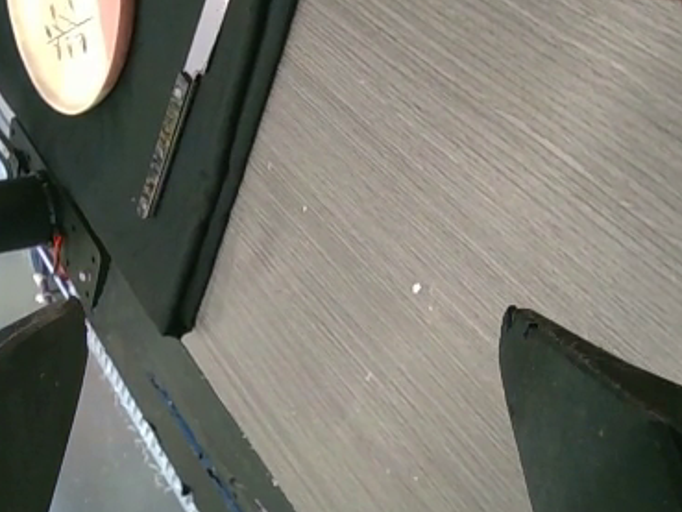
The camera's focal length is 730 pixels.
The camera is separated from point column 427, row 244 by 31.7 cm.
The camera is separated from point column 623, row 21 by 23.5 cm.
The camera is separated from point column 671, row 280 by 24.2 cm.
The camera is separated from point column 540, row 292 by 28.0 cm.
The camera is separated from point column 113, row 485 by 65.5 cm.
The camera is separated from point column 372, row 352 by 35.8 cm.
